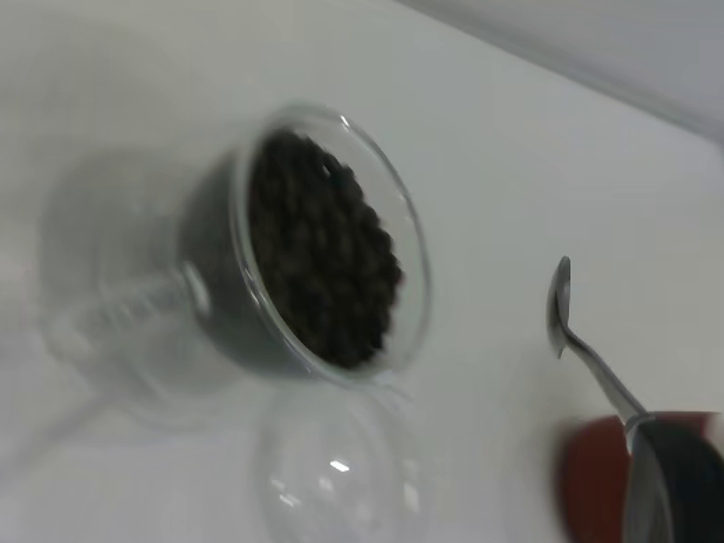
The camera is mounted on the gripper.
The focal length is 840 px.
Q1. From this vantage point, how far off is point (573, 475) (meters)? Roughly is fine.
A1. 0.46 meters

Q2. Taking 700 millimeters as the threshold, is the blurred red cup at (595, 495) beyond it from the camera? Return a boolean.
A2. false

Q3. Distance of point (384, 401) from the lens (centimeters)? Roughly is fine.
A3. 37 centimeters

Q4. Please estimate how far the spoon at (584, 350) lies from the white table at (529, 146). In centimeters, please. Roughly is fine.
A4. 14 centimeters

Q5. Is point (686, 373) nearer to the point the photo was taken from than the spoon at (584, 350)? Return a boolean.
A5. false

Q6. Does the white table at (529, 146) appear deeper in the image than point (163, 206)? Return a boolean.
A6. true

